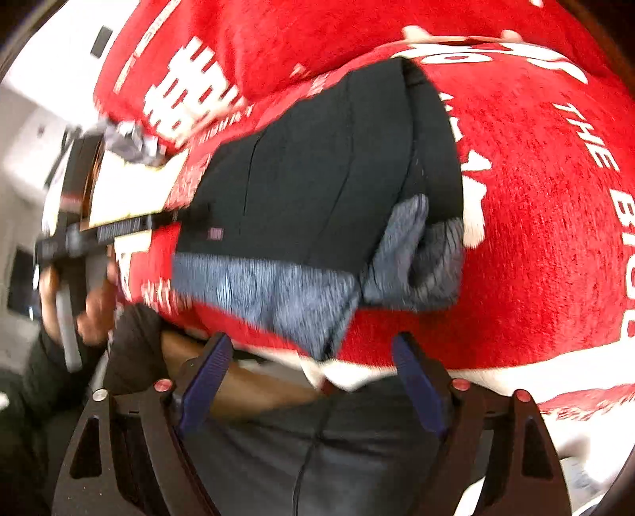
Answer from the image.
The picture puts the surface at (491,308) at a depth of 124 mm.
The surface at (473,250) lies at a distance from the surface at (246,131) of about 531 mm.
Relative to the camera, the surface at (207,329) sits at a depth of 367 mm.
In the depth comparison of the surface at (517,322) and the surface at (199,123), the closer one is the surface at (517,322).
Between the surface at (473,250) and the surface at (275,67), the nearer to the camera turns out to be the surface at (473,250).
The surface at (246,131) is at a depth of 486 mm.
The vector from the surface at (207,329) to the surface at (275,67) has a length of 543 mm.
